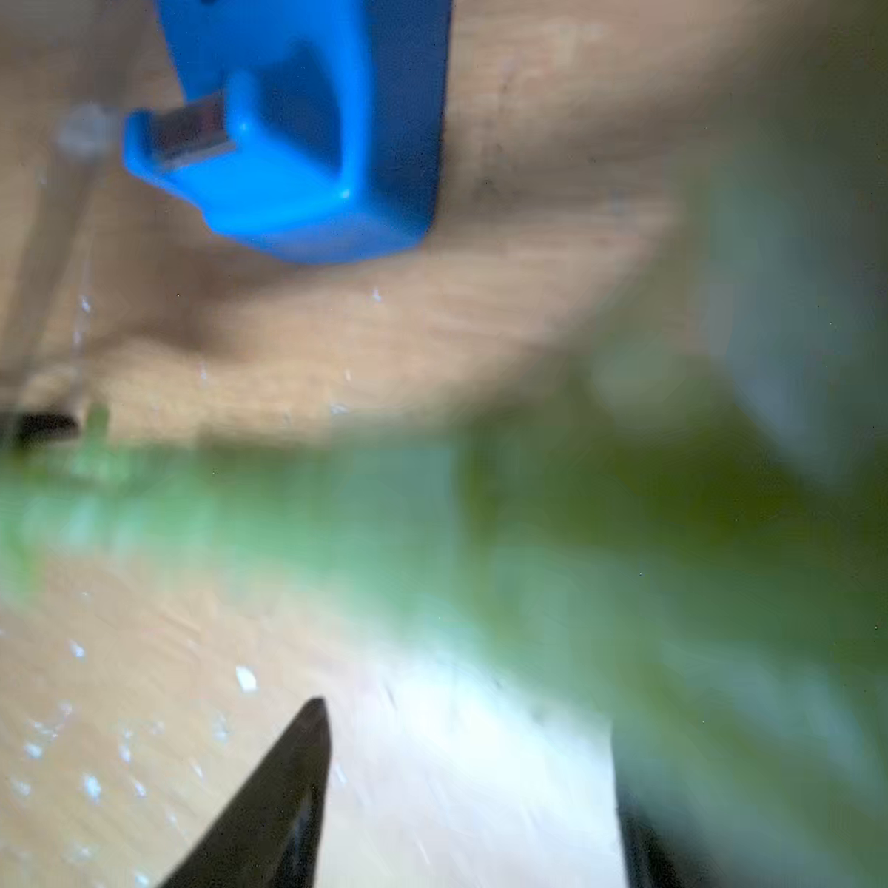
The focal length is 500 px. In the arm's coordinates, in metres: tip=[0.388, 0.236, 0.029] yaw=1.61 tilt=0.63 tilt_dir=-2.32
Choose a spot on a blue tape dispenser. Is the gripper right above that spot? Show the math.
Blue tape dispenser: pixel (298, 146)
Going straight down, the gripper lands at: (501, 678)
Gap right in the image ≈ -0.025 m
Gap up in the image ≈ 0.100 m
Image right, in the arm's axes = (cos(yaw), sin(yaw)) = (cos(1.61), sin(1.61)) = (-0.039, 0.999)
Image up, in the arm's axes = (-sin(yaw), cos(yaw)) = (-0.999, -0.039)
Move = gap right · image right + gap up · image up = -0.025 · (-0.039, 0.999) + 0.100 · (-0.999, -0.039) = (-0.099, -0.029) m
Goal = tip + move = (0.388, 0.236) + (-0.099, -0.029) = (0.289, 0.207) m
Distance to move = √((-0.099)² + (-0.029)²) = 0.103 m
Lined up (within 0.02 m)? 0.103 ≥ 0.02, so no
